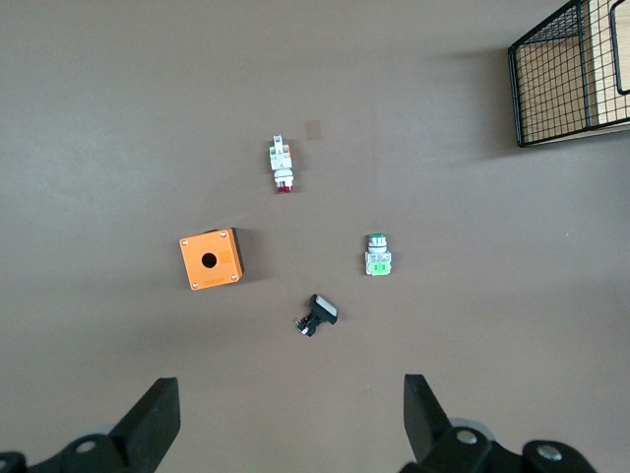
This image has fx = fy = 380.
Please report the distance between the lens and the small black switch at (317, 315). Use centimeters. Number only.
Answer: 61
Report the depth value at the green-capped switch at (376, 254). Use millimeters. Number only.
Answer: 596
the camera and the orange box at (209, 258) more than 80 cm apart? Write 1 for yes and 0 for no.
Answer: 0
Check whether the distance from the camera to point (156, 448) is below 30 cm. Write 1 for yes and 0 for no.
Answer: 1
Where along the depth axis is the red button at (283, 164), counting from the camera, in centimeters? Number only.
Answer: 57
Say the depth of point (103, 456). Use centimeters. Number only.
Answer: 10
